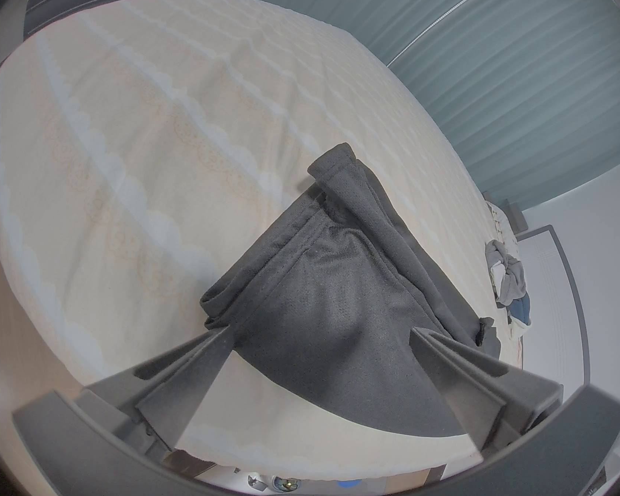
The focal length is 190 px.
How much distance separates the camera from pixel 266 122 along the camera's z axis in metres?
0.153

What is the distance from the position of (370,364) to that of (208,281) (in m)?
0.127

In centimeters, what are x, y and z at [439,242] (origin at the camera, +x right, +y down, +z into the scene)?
(21.3, -0.7, 27.8)

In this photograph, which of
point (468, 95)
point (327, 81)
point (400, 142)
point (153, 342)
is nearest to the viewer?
point (153, 342)

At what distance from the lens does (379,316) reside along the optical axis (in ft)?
0.486

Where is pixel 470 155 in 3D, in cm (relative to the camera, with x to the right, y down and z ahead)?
(125.9, -72.0, 112.0)

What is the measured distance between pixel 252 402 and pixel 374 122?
393 millimetres

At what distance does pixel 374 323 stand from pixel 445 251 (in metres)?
0.236

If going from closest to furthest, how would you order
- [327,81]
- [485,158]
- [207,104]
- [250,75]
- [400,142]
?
[207,104] < [250,75] < [327,81] < [400,142] < [485,158]

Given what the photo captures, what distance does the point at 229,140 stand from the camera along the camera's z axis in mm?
128

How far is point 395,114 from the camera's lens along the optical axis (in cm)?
39.3

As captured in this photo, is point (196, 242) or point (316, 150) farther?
point (316, 150)

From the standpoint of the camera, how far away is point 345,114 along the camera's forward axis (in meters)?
0.239

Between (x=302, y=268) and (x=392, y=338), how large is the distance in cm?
10.2

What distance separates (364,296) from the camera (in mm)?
147

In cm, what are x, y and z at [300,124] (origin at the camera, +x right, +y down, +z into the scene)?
(-1.0, -12.8, 17.7)

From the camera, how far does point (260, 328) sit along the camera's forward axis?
105 mm

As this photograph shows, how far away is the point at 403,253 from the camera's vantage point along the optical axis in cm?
17.4

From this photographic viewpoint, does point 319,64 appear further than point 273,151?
Yes

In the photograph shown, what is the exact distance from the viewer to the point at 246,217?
120 mm

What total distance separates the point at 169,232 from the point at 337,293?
113 millimetres

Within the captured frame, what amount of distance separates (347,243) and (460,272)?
11.72 inches

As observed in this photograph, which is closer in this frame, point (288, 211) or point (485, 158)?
point (288, 211)
